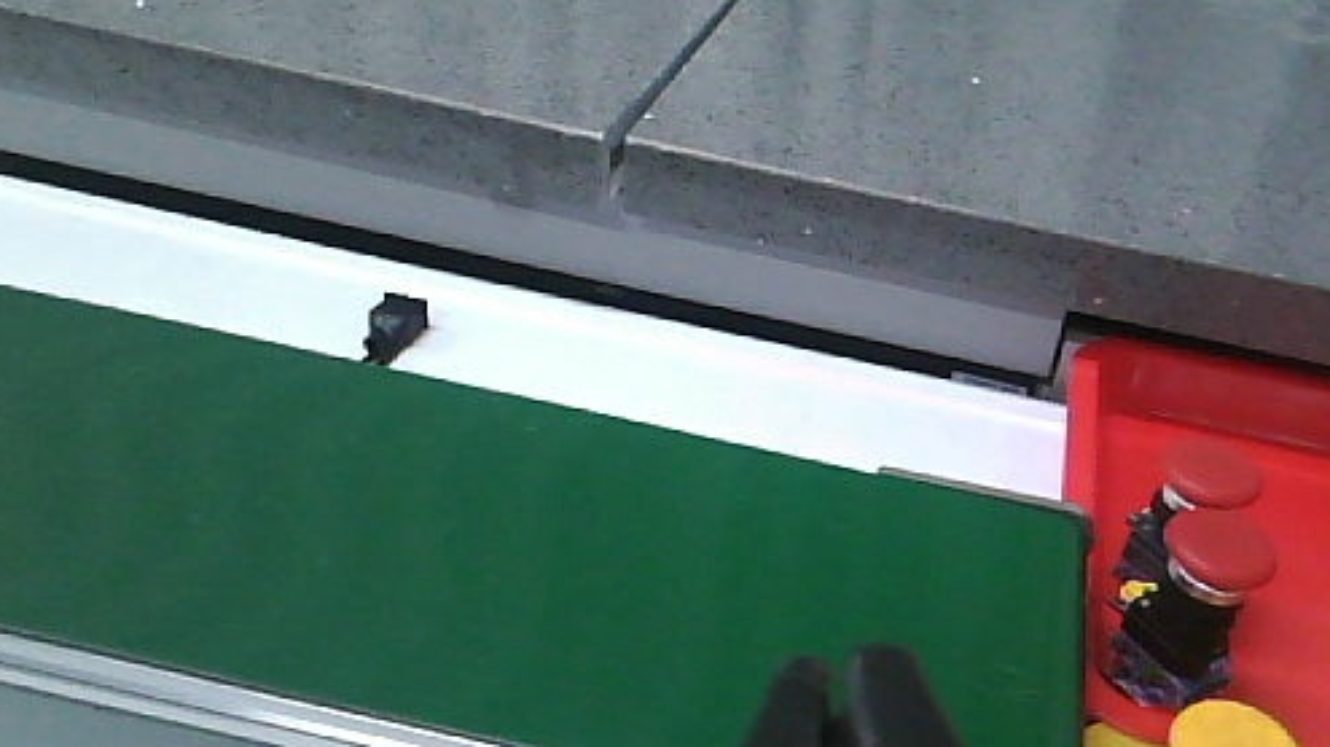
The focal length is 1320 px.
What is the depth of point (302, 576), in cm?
39.3
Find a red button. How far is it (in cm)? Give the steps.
Pixel: (1223, 549)
Opposite edges: (1170, 552), (1274, 552)
Span in the image = 1274 - 1170 = 104 px
Actual span ≈ 3.5 cm
Distance from the camera = focal length × actual span / span in the image = 1320 × 3.5 / 104 = 44.4 cm
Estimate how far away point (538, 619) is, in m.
0.39
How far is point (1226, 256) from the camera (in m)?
0.59
